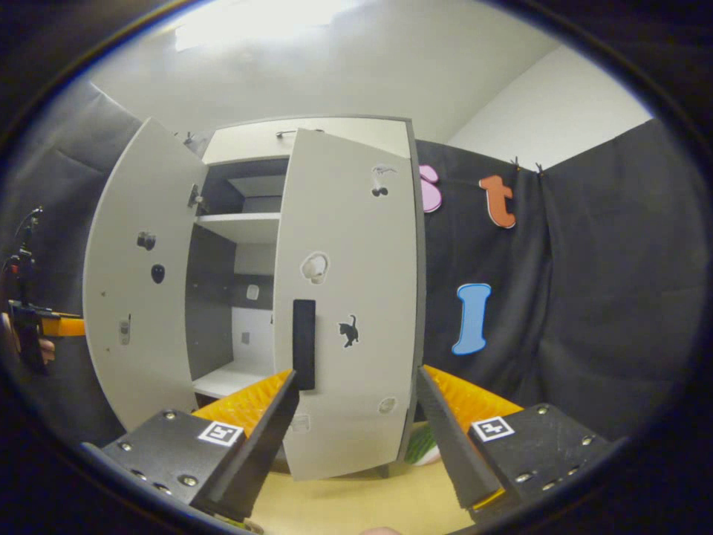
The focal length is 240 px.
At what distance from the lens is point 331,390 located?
36.0 cm

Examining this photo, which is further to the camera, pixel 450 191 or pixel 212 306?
pixel 450 191

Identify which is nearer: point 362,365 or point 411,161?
point 362,365

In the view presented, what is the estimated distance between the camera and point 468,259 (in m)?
0.838

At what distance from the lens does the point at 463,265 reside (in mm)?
834

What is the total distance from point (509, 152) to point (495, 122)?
437 millimetres

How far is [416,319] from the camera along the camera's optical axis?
1.401 feet

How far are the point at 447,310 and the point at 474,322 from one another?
0.139 m

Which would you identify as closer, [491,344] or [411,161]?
[411,161]

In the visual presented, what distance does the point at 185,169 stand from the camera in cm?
35.4

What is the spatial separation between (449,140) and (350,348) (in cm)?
264.8

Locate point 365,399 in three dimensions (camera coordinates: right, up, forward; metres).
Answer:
(0.017, -0.277, 0.379)

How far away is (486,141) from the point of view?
4.848 feet

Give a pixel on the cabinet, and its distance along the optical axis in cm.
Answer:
(323, 297), 36.7 cm

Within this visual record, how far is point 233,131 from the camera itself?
0.456 meters

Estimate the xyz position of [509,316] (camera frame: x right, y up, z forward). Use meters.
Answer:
(0.647, -0.231, 0.833)

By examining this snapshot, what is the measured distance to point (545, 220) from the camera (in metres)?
0.873

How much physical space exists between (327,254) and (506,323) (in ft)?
2.829
